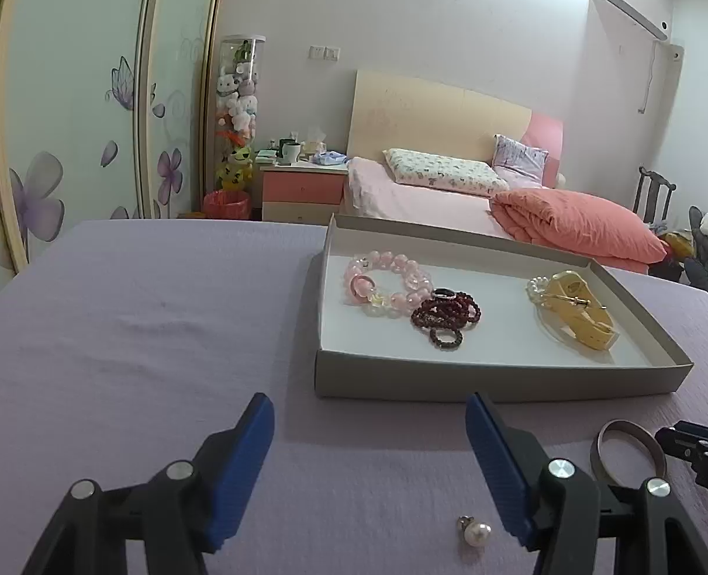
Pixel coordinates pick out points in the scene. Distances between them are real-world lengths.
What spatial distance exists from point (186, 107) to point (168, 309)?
5.971 ft

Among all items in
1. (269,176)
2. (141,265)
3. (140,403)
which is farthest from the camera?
(269,176)

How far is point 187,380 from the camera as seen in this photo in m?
0.20

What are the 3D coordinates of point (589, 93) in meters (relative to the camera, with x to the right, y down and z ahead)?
(1.741, -1.516, 1.991)

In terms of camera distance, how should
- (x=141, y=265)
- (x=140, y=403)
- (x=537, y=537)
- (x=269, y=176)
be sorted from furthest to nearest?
(x=269, y=176), (x=141, y=265), (x=140, y=403), (x=537, y=537)

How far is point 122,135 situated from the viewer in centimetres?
102.5

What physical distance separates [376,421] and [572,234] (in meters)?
1.25

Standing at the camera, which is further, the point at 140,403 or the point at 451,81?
the point at 451,81

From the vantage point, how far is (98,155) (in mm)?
897

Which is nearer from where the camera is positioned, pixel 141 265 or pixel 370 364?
pixel 370 364

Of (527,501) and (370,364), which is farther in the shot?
(370,364)

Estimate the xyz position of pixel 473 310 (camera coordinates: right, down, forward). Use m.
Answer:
(0.103, 0.019, 0.298)

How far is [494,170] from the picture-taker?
2.07 metres

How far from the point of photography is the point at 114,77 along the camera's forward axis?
86.2cm

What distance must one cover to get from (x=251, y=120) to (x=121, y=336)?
1952 mm

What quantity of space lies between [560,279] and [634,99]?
3136 mm

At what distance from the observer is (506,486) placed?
0.07 m

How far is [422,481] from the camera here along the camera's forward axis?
0.524ft

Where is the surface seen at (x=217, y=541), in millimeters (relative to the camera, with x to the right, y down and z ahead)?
(-30, 53, 58)

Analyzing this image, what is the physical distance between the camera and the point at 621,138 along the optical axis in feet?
7.15

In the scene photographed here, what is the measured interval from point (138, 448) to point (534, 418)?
9.37 inches

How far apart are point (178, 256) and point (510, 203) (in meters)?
1.47

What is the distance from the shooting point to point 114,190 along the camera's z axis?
105.0cm
